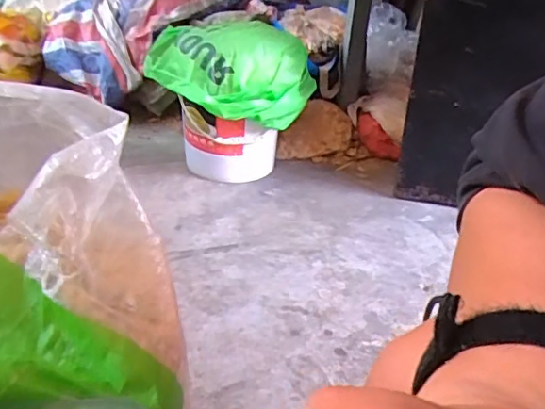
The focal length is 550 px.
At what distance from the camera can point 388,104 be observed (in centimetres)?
164.0

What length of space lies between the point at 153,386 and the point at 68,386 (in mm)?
46

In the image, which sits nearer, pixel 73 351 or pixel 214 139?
pixel 73 351

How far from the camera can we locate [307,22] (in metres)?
1.64

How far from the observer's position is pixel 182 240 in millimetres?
1191

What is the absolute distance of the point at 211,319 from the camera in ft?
3.25

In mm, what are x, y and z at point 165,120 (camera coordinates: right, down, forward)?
(-329, -259, 1705)

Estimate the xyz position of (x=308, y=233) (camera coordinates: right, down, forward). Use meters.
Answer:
(0.082, 0.065, 1.245)

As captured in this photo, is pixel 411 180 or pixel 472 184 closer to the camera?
pixel 472 184

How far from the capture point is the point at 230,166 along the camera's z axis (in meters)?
1.40

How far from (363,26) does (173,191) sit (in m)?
0.86

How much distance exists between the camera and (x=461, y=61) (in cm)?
124.3

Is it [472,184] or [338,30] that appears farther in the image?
[338,30]

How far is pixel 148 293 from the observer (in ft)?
1.15

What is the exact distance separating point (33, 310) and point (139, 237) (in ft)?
0.25

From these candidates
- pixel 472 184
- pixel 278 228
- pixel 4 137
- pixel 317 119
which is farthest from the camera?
pixel 317 119

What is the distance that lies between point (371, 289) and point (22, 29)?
1274 millimetres

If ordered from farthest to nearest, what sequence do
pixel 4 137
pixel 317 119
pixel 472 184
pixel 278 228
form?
pixel 317 119
pixel 278 228
pixel 4 137
pixel 472 184

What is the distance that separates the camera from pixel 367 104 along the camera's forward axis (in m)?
1.68

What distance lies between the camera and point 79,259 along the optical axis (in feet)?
1.07

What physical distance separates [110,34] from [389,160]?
0.88 metres

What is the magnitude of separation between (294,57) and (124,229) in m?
1.04

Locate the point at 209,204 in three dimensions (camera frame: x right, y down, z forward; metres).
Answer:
(-0.149, 0.001, 1.321)
